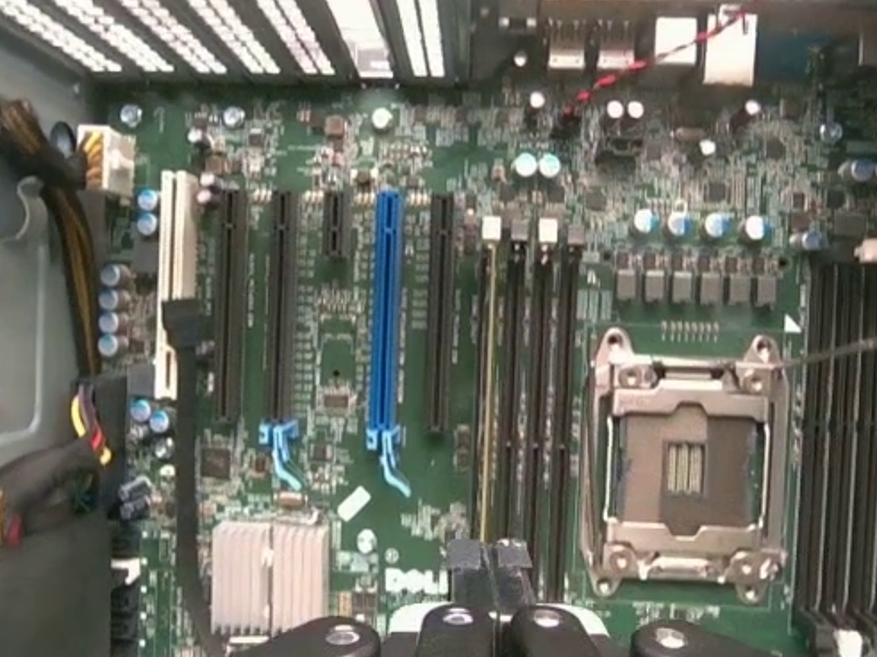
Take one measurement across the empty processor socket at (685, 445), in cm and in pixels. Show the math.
Real span ≈ 8.4 cm
Edge pixels: (679, 581), (690, 360)
Apparent span = √((690 − 679)² + (581 − 360)²) = 221 px
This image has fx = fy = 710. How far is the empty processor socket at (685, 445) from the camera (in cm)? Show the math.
Depth = focal length × real span / apparent span = 710 × 8.4 / 221 = 27.0 cm
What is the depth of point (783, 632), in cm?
26.9
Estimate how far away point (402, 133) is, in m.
0.274
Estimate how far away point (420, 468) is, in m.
0.275
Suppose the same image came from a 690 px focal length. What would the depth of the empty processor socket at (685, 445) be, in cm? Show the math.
Depth = focal length × real span / apparent span = 690 × 8.4 / 221 = 26.2 cm
